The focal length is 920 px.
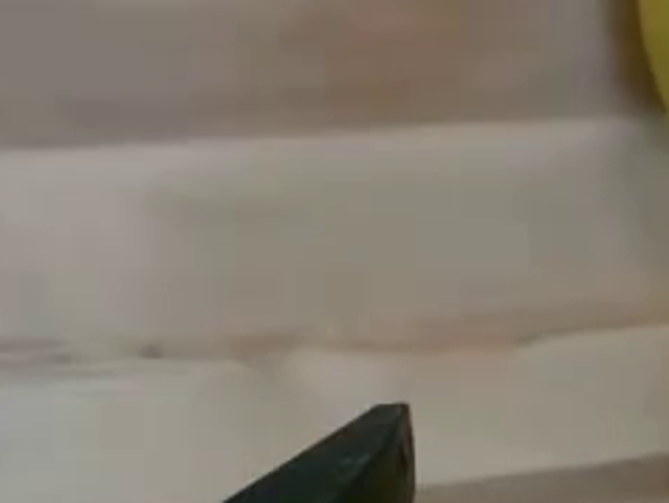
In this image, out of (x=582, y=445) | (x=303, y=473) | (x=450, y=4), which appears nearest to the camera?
(x=303, y=473)

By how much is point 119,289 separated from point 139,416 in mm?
31

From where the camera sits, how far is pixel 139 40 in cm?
21.3

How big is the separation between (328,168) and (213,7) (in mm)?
42

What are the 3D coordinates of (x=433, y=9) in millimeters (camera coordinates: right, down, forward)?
(23, -55, 210)

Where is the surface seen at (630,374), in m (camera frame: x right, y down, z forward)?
(0.076, 0.032, 0.227)

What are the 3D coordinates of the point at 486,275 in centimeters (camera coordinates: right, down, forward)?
(3.7, 0.6, 22.2)

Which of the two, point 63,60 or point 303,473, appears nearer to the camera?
point 303,473

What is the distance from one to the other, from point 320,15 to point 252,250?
0.055 meters

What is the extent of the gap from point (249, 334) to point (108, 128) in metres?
0.055

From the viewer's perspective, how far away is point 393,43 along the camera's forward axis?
21.2cm

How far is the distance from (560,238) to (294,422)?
79mm

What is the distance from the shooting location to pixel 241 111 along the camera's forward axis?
216 millimetres

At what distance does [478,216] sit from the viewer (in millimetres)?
219

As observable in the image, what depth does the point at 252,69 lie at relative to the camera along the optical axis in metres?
0.214

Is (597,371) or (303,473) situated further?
(597,371)

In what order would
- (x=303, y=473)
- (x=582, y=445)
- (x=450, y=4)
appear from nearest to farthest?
(x=303, y=473)
(x=450, y=4)
(x=582, y=445)

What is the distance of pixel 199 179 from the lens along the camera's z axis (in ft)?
0.718

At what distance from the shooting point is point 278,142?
217 millimetres

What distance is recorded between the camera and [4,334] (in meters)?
0.227

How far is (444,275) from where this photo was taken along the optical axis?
22.2 centimetres
